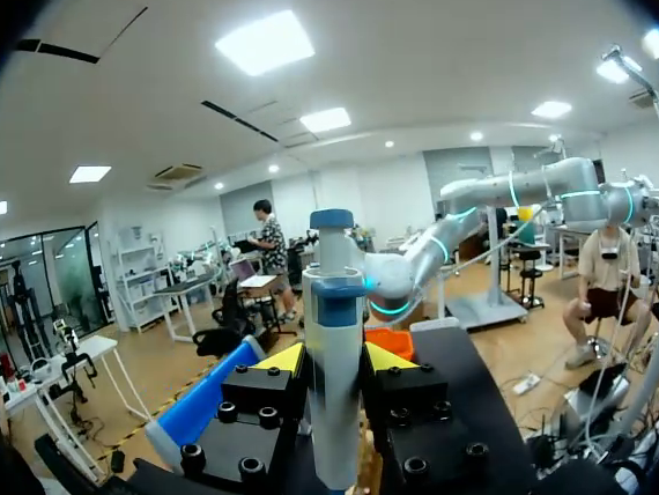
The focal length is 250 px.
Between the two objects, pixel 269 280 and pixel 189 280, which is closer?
pixel 269 280

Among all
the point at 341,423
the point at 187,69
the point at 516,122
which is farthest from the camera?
the point at 516,122

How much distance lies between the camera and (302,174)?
5.52m

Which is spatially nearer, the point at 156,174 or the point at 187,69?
the point at 187,69

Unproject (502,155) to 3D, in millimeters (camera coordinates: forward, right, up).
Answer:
(4580, 4185, 2271)

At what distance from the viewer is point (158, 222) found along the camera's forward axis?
14.020ft

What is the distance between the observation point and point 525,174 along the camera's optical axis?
478mm

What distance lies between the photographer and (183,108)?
182.3 centimetres

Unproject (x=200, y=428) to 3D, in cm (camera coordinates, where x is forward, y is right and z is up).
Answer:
(24.5, -18.7, -25.9)

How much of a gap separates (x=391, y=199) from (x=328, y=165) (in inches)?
62.52

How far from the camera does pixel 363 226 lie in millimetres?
5397

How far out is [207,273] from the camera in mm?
3573

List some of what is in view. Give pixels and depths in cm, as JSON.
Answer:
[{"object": "pipette", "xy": [332, 415], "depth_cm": 8.5}]

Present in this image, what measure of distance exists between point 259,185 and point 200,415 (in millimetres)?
5971

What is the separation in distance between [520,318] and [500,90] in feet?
9.17

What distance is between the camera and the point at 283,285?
3.17m

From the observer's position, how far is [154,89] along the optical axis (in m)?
1.35

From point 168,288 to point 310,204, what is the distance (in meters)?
3.62
